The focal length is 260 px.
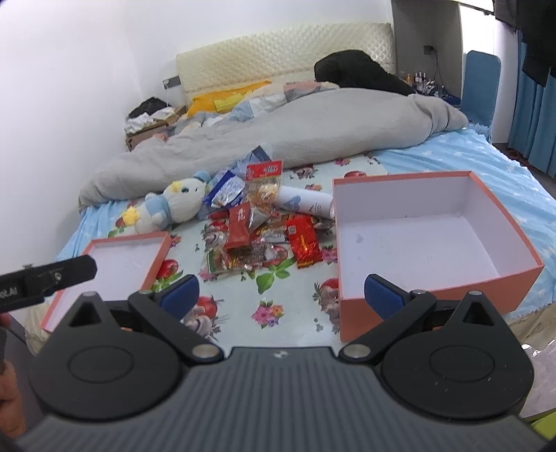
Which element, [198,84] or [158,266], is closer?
[158,266]

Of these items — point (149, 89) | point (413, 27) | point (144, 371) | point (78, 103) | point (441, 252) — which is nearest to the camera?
point (144, 371)

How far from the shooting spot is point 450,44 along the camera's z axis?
1.353 meters

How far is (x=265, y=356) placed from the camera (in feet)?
0.178

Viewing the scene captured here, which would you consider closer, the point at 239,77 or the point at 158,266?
the point at 158,266

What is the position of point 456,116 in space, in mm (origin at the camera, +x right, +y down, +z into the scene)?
(735, -414, 852)

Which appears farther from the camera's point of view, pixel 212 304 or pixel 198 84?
pixel 198 84

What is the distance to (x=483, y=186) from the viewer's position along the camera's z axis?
0.415 meters

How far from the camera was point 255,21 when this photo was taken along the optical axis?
1641 millimetres

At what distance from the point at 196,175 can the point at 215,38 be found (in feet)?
5.572

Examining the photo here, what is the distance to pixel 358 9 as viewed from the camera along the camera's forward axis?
153.2 cm

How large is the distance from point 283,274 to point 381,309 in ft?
1.312

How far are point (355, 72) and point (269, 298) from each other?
1.193 m

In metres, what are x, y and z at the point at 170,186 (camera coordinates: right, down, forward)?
(-0.310, -0.079, 0.667)

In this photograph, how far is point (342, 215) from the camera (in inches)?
22.65

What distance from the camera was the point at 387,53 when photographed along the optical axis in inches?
66.94

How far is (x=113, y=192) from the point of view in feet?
2.809

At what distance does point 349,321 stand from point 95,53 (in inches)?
87.70

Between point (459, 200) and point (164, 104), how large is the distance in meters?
2.290

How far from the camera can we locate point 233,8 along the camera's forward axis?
157.1 cm

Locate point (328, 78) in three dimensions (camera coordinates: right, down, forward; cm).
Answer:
(25.7, -75.2, 127.0)

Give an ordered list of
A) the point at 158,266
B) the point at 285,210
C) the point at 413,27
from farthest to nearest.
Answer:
the point at 413,27 → the point at 285,210 → the point at 158,266

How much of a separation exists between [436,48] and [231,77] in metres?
1.764
